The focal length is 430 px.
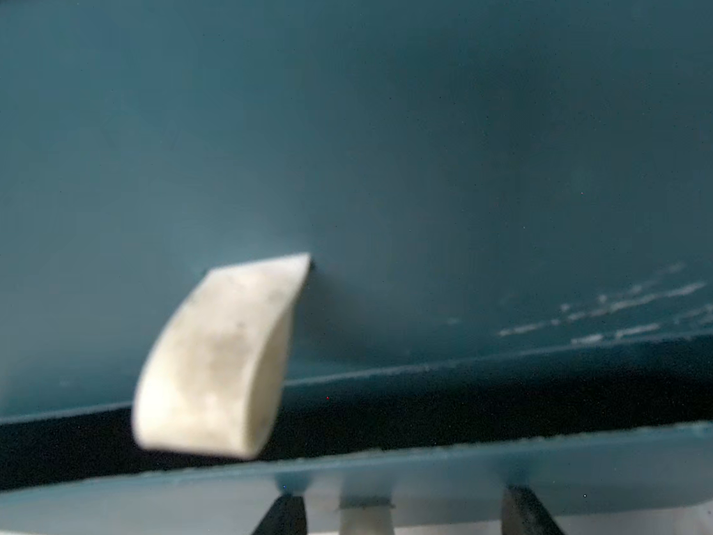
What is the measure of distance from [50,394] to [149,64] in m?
0.077

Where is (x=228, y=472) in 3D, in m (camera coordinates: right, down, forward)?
(-0.024, 0.036, 0.085)

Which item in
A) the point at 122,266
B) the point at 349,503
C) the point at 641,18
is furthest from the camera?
the point at 349,503

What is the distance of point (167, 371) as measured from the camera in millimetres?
48

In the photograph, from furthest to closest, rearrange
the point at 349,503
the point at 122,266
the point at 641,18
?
the point at 349,503 > the point at 122,266 > the point at 641,18

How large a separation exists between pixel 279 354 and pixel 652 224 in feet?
0.159

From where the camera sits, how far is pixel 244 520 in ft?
0.408

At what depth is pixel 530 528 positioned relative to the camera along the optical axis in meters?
0.077

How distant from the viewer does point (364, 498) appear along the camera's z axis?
0.338ft

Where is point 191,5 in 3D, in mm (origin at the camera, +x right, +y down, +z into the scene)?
(-13, -20, 37)

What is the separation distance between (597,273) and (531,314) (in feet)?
0.040

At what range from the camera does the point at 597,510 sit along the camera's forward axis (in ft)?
0.394

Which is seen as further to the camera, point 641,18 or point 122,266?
point 122,266

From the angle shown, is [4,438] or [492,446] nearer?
[492,446]

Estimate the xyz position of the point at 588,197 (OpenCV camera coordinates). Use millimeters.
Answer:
(27, -8, 48)

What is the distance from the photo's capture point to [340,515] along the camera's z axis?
0.115 meters

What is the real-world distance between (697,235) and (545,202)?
2.3cm

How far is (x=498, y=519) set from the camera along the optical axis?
5.20 inches

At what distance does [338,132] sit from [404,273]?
23mm

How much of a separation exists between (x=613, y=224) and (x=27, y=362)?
94mm

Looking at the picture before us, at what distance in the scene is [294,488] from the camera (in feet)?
0.308

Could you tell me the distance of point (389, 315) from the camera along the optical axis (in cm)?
6.8

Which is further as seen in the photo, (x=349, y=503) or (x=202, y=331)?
(x=349, y=503)
